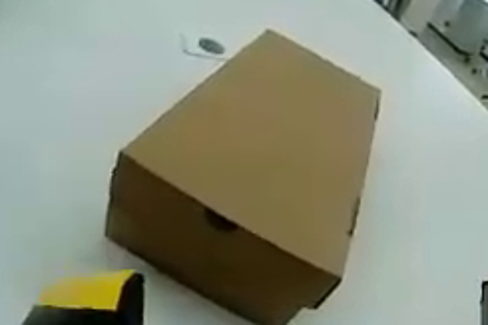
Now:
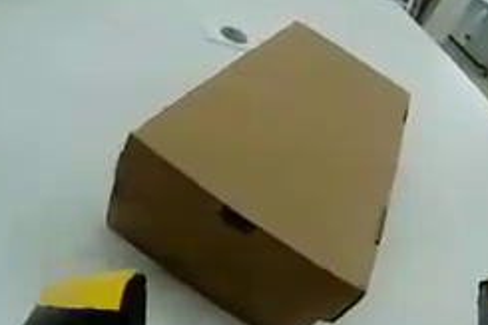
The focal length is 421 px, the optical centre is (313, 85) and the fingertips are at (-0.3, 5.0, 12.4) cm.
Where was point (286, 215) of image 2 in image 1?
[266, 215]
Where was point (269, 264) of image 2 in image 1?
[254, 259]
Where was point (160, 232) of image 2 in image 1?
[150, 238]
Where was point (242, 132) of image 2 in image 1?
[221, 141]
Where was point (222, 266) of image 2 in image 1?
[211, 263]
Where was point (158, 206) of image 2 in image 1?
[148, 215]
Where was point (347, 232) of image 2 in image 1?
[323, 225]
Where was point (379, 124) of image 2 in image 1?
[351, 123]
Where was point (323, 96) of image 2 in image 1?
[296, 101]
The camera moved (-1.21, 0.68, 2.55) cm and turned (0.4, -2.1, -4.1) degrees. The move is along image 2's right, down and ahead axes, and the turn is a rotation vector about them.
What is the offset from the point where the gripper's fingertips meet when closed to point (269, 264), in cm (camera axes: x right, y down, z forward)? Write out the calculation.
Same point in image 1: (254, 259)
Lens distortion: too large to triangulate
Depth: about 21.8 cm
Right of the camera: about -2.4 cm
Down from the camera: about 9.9 cm
Offset = (right, down, depth) - fingertips = (-2.4, 9.9, 21.8) - (-0.3, 5.0, 12.4) = (-2.1, 4.9, 9.4) cm
Between the fingers? no
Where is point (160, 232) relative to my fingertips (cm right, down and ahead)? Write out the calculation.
Same point in image 1: (150, 238)
Lens distortion: too large to triangulate
Depth: about 23.7 cm
Right of the camera: about -9.5 cm
Down from the camera: about 9.0 cm
Offset = (right, down, depth) - fingertips = (-9.5, 9.0, 23.7) - (-0.3, 5.0, 12.4) = (-9.2, 4.0, 11.3) cm
Between the fingers? no
